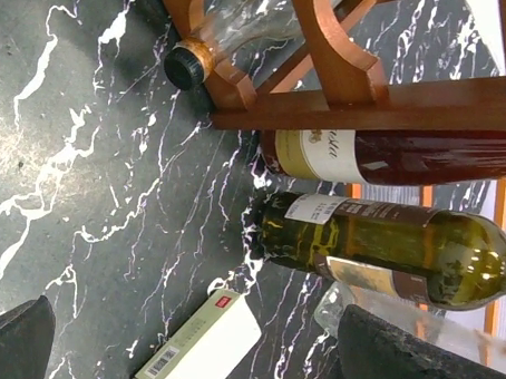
- To bring the wine bottle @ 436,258 to the small white box @ 179,378, is the motion to the right or to the left in the image?
- Left.
- To get the small white box @ 179,378 to the wine bottle, which way does it have to go in the frame: down or up?
- Up.
